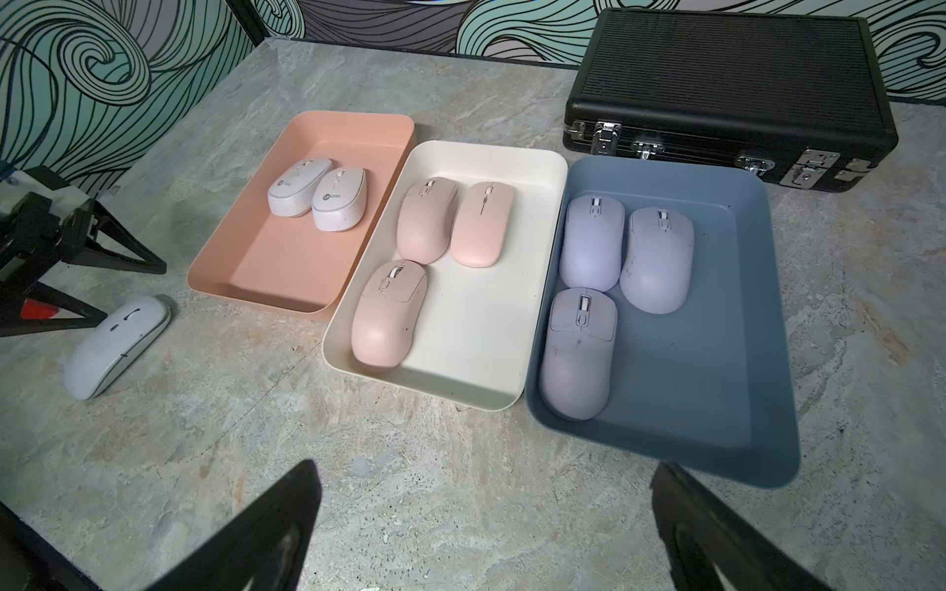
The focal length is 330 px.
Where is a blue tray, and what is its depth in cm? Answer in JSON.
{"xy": [690, 384], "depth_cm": 28.7}
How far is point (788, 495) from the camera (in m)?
0.247
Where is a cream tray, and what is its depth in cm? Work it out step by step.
Location: (461, 333)
Edge pixels: (417, 389), (472, 144)
Span in pixels = √((472 - 417)² + (389 - 144)²) = 251 px
Real span ≈ 27.0 cm
Depth = focal length · real span / span in pixels = 330 · 27.0 / 251 = 35.5 cm
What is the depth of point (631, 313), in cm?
32.1
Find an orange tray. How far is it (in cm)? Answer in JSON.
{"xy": [287, 265], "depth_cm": 40.0}
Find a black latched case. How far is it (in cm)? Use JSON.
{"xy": [726, 92], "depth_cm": 35.7}
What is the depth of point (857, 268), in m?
0.317
